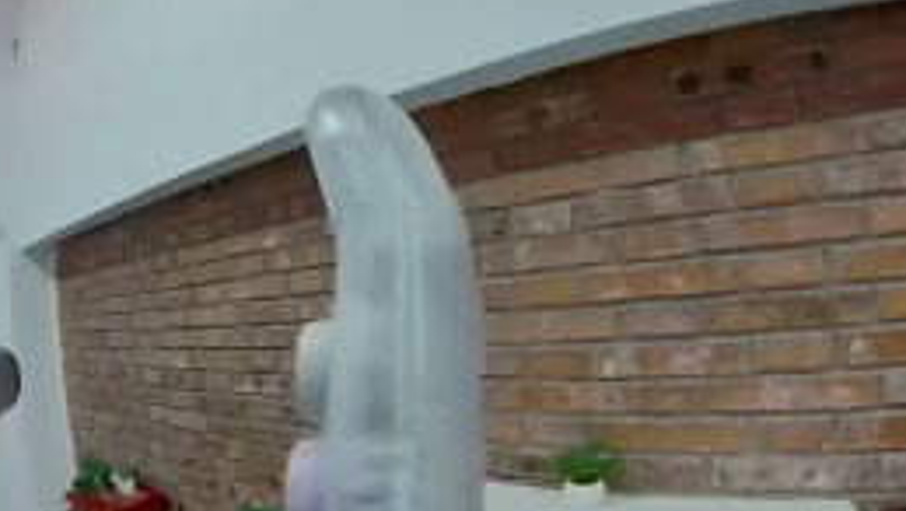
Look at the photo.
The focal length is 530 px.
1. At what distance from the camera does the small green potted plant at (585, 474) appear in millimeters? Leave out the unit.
735
